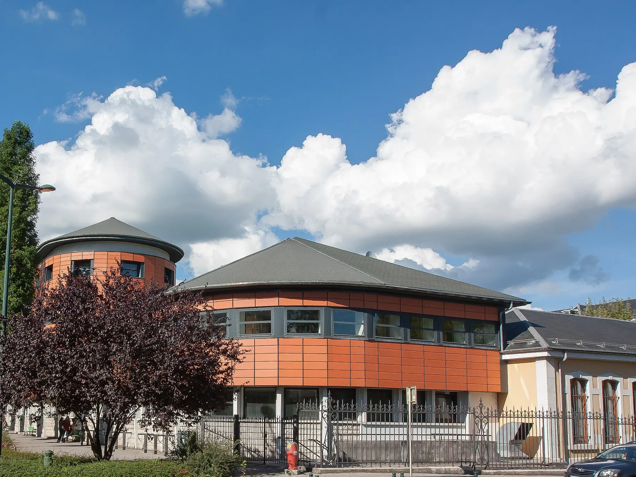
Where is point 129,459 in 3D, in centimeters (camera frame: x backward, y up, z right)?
(-2304, -757, -647)

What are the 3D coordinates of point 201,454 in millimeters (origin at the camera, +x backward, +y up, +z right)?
(-18158, -5818, -3132)

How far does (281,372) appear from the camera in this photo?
25.0 meters

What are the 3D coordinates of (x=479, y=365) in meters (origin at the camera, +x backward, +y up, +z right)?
(-28.63, -5.36, 6.77)

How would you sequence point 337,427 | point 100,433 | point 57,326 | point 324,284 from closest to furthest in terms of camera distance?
point 57,326, point 337,427, point 324,284, point 100,433

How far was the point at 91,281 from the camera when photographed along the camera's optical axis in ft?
61.9

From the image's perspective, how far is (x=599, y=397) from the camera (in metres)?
29.1

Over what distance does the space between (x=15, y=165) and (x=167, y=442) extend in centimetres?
1864

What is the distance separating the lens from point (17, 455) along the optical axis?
1934cm

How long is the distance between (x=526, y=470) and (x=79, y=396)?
15077 mm

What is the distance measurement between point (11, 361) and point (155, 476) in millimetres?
4897

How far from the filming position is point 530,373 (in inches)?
1120

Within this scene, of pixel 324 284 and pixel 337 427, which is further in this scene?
pixel 324 284

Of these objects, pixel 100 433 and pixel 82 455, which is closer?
pixel 82 455

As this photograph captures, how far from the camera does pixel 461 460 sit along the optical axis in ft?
77.5

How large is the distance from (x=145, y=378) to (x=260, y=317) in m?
9.32

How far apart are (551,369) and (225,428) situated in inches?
527

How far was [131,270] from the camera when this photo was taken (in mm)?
36582

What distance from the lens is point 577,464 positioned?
18964mm

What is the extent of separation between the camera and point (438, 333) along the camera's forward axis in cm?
2781

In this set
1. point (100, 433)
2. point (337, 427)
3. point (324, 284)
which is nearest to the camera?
point (337, 427)

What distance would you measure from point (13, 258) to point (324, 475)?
907 inches

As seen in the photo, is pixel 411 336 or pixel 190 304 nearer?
pixel 190 304
